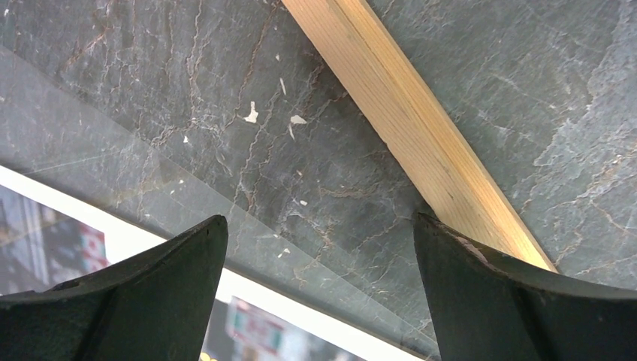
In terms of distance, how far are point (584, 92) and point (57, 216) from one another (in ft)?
1.039

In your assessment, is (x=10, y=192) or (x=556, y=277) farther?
(x=10, y=192)

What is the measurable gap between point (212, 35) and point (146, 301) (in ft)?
0.424

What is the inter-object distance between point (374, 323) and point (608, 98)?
14.3 cm

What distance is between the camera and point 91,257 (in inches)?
9.24

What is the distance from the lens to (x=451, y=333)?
106 millimetres

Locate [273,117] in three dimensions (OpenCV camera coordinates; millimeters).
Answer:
(-25, -32, 161)

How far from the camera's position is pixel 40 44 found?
19.8 cm

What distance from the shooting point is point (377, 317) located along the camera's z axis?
0.570 ft

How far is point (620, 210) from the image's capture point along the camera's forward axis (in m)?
0.124

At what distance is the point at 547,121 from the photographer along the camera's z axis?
4.88 inches

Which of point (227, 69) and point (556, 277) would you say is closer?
point (556, 277)

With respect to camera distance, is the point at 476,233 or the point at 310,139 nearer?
the point at 476,233

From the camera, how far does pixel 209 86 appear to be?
0.551 ft

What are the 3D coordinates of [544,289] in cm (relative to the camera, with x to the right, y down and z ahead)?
(4.5, 2.2, 6.5)

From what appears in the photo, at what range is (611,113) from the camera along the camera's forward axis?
11.7 centimetres

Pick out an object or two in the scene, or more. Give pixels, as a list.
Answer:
- clear sheet (113, 162)
